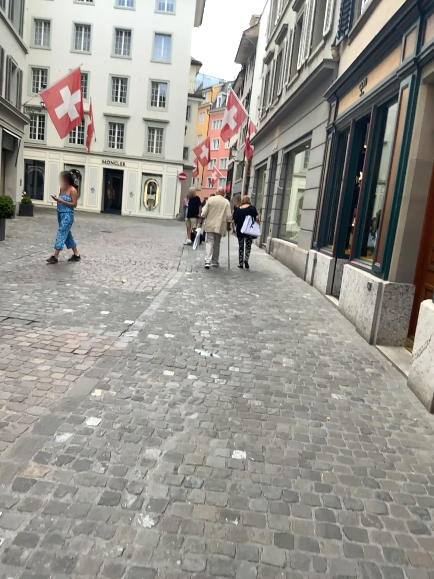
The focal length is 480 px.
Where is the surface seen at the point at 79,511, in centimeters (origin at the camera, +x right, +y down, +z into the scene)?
(-59, 99, 210)

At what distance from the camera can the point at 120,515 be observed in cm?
210

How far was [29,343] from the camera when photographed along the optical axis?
4086mm

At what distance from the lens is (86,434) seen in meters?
2.73

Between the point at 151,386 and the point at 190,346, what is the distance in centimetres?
108

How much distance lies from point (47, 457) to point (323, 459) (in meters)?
1.49

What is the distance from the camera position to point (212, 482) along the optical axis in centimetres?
241

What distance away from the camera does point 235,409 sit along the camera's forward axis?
10.8 feet

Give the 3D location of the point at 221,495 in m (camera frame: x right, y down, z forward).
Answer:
(0.03, 1.01, 2.31)

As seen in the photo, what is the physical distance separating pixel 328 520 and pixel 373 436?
40.0 inches

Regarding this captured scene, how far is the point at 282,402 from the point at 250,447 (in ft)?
2.43

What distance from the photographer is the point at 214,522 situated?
6.93 feet

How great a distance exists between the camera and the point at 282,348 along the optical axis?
15.7 feet

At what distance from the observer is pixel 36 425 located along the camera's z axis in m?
2.77

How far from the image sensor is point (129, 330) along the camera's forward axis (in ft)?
15.7

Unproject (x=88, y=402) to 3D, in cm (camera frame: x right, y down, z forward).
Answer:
(-83, 77, 312)

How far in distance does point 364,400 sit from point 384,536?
5.18ft
